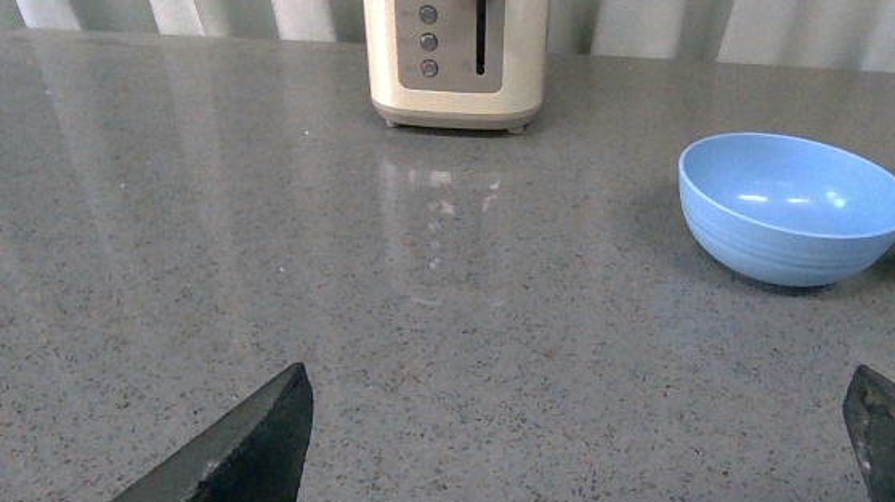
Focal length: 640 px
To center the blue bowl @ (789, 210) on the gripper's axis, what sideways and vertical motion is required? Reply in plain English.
It's 0.178 m right and 0.121 m down.
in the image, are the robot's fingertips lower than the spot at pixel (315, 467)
No.
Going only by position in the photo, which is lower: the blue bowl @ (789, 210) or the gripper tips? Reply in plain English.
The gripper tips are lower in the photo.
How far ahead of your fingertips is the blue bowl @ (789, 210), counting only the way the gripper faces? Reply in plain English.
Approx. 0.309 m.
